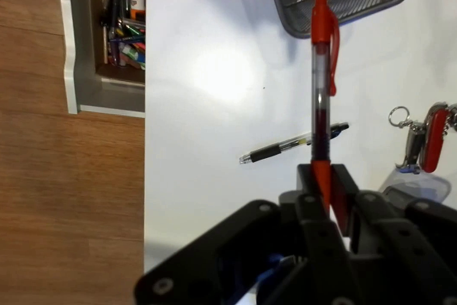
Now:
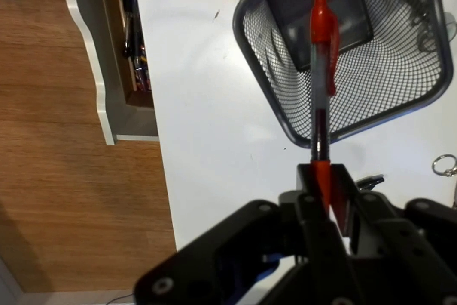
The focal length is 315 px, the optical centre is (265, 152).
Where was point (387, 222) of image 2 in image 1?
on the gripper
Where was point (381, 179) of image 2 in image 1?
[346, 126]
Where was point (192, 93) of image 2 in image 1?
[184, 22]
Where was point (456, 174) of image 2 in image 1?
[408, 126]
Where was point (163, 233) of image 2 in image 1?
[108, 241]
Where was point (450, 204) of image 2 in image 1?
[402, 158]
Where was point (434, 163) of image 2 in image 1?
[390, 115]
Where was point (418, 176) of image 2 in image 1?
[377, 125]
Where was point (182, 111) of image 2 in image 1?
[173, 39]
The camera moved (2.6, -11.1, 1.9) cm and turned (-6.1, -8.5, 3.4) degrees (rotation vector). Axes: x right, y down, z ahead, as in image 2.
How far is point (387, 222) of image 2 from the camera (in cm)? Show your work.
In image 1: it moves with the camera, so can't triangulate
Depth by eye: about 10.4 cm
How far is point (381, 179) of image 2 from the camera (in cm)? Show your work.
In image 1: (346, 126)
Lens distortion: small
With the camera's turn undone = (346, 126) rotated by (6.1, 8.5, -3.4) degrees = (397, 83)
Parallax in y = 83 - 179 = -96 px
Pixels from centre = 83 - 152 = -69 px
Depth = (focal length * move down - pixels from centre * move ahead) / parallax = (315 * (-11.1) - (-69) * 1.9) / (-96) = (-3496.5 - (-131.1)) / (-96) = -3365.4 / (-96) = 35.1 cm
